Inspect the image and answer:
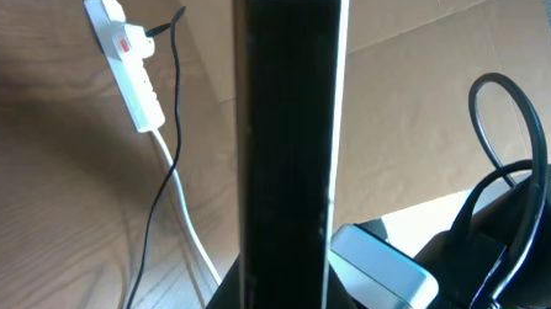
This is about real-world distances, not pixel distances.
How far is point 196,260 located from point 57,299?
285 mm

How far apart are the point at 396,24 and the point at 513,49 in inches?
10.03

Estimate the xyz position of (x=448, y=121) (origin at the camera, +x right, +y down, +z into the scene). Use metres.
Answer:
(0.388, -0.075, 0.890)

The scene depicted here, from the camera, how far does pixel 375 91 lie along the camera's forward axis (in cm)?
90.2

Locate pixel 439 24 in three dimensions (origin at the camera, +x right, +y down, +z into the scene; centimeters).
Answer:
(35.6, -28.4, 84.5)

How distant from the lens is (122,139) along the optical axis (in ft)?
1.790

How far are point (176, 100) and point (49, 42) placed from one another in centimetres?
29.7

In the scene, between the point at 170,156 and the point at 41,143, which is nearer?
the point at 41,143

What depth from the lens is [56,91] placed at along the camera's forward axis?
0.448 m

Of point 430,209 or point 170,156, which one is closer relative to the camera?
point 170,156

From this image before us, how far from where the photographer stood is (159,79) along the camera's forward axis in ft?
2.363

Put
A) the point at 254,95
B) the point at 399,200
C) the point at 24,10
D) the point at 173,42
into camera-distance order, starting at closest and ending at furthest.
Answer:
the point at 254,95, the point at 24,10, the point at 173,42, the point at 399,200

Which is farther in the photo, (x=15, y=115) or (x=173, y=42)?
(x=173, y=42)

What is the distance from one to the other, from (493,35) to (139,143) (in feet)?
2.463

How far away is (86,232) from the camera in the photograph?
0.429 metres

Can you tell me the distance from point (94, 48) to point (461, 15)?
0.728 meters

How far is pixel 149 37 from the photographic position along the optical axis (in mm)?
579

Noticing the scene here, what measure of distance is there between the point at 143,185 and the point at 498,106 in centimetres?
75.4

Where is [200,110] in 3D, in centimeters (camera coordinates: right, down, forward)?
(-16.3, -9.7, 86.9)

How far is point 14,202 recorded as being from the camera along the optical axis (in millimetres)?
354

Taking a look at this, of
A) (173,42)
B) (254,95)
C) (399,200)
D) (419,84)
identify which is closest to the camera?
(254,95)

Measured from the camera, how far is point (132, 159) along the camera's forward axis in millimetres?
555

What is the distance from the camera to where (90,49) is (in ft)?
1.764
